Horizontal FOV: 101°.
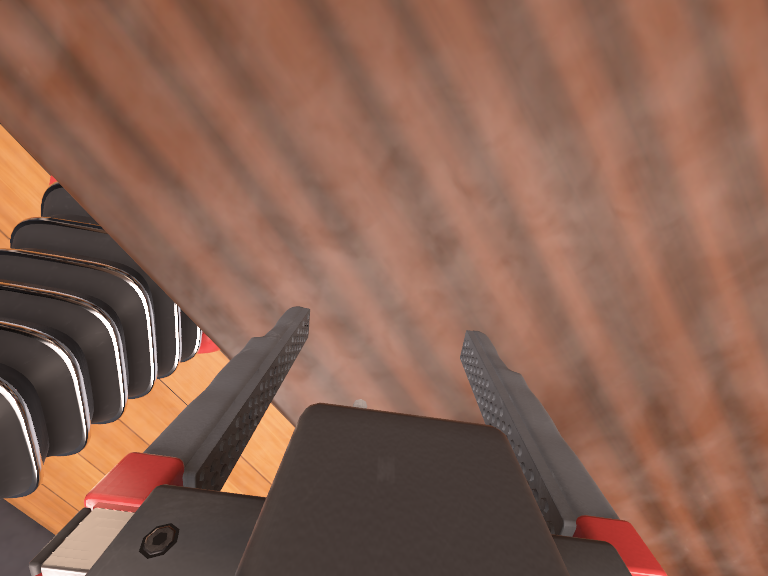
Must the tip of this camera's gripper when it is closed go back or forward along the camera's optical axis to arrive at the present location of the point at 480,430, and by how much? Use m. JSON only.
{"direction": "back", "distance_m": 0.120}

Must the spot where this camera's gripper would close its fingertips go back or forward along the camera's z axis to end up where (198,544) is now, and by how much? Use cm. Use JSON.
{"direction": "back", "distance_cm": 12.0}

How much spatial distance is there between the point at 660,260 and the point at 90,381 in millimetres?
787

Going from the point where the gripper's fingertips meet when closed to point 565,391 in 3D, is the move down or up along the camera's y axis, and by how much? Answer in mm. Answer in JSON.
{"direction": "down", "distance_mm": 64}

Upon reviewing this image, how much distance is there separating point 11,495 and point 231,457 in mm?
656

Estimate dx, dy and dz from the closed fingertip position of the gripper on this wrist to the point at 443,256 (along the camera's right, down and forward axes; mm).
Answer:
(43, -47, 68)

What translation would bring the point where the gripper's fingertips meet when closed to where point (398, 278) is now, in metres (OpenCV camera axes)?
(0.010, -0.031, 0.075)

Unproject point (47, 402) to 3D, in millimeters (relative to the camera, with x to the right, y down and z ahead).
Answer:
(-498, 169, 471)

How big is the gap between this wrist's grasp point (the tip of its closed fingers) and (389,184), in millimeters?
109

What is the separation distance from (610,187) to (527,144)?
6.6 centimetres

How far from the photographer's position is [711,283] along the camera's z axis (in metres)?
0.238

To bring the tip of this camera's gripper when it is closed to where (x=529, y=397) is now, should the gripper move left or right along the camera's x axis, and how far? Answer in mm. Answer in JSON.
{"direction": "right", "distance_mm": 50}

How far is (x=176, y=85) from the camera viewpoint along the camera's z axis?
8.03 inches

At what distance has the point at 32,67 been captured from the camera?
20.2 centimetres

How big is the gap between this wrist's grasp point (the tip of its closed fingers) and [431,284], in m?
0.087

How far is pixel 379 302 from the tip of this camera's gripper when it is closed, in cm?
8.2

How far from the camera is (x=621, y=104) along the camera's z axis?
7.95 inches

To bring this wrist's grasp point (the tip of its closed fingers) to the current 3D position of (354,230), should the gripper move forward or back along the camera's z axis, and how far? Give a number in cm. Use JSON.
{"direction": "forward", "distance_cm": 6.4}

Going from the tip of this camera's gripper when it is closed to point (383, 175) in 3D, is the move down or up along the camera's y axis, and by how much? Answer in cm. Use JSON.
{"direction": "up", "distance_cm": 10.1}

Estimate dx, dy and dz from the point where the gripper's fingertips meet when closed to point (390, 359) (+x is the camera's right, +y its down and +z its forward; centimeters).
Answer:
(0.4, 3.6, 9.7)
